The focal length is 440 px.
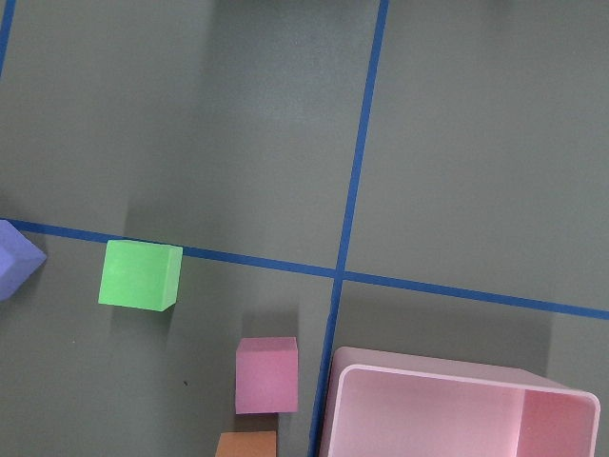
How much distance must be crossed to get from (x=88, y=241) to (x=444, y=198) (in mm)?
395

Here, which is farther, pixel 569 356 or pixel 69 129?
pixel 569 356

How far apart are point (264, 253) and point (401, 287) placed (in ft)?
0.52

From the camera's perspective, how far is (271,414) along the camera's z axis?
0.48 m

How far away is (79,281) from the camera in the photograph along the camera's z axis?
18.53 inches

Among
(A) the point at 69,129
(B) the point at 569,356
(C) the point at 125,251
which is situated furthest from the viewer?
(B) the point at 569,356

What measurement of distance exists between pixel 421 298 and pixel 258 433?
0.23 metres

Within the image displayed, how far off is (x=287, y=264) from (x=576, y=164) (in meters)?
0.35

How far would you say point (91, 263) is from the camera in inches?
18.57

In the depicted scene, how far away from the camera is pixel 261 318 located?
0.48m

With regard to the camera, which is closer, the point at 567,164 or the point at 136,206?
the point at 136,206

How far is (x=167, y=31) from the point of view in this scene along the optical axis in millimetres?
481

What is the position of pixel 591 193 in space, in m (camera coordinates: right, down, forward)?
(0.333, -0.039, 0.508)

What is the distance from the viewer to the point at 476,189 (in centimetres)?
50.0

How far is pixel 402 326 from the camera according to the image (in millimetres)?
493

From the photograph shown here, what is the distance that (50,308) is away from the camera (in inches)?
18.43

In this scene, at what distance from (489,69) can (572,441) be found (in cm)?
40.0

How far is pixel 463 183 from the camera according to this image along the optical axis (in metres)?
0.50

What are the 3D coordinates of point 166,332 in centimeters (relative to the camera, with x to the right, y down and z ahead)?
(-14.9, 11.5, 47.6)

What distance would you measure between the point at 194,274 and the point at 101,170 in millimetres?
151

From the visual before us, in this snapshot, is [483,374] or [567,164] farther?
[567,164]

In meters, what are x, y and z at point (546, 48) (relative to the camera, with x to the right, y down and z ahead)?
(0.281, -0.208, 0.508)

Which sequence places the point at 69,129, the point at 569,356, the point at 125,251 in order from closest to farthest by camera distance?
1. the point at 125,251
2. the point at 69,129
3. the point at 569,356
